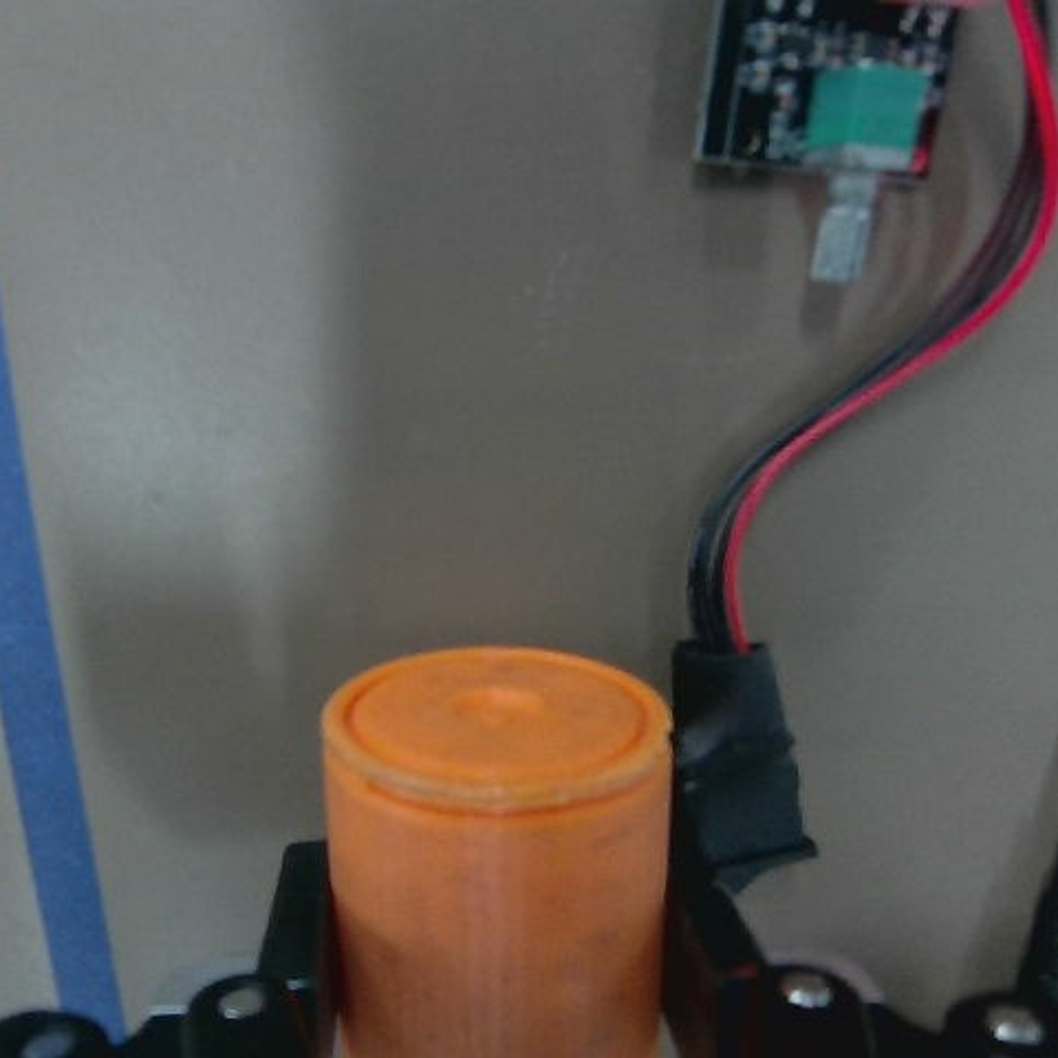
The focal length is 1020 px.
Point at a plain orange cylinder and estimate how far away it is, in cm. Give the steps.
Position in the image: (499, 776)
Opposite edges: (329, 853), (666, 853)
Size in the image = 666 − 329 = 337 px
Physical size ≈ 4.3 cm
Depth = focal length × physical size ÷ size in the image = 1020 × 4.3 ÷ 337 = 13.0 cm
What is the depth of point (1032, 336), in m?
0.157
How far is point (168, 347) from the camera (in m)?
0.146
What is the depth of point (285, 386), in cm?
14.9
